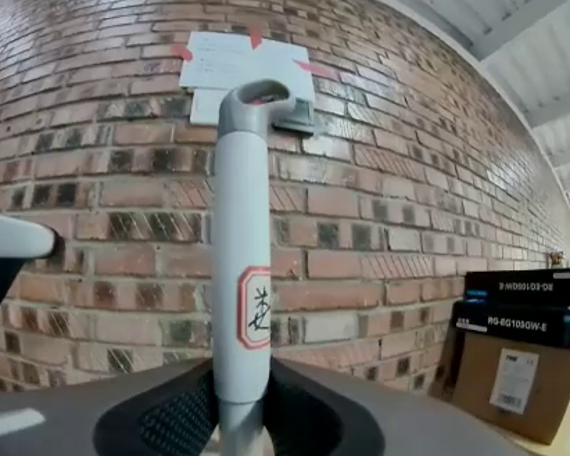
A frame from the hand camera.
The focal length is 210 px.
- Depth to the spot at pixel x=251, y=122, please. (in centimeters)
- The estimated depth of the spot at pixel x=251, y=122 from the camera is 9.5cm.
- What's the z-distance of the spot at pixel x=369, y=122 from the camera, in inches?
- In this image, the depth of the spot at pixel x=369, y=122 is roughly 19.6in.
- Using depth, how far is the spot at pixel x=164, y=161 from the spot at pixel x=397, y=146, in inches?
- Going straight from the spot at pixel x=164, y=161 to the spot at pixel x=397, y=146 covers 21.2in.
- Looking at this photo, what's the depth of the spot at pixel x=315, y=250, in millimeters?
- From the viewpoint of this photo, the spot at pixel x=315, y=250 is 388mm away.
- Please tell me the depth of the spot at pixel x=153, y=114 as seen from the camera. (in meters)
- In this image, the depth of the spot at pixel x=153, y=114 is roughly 0.335m.
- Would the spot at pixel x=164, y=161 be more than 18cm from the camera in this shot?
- Yep.
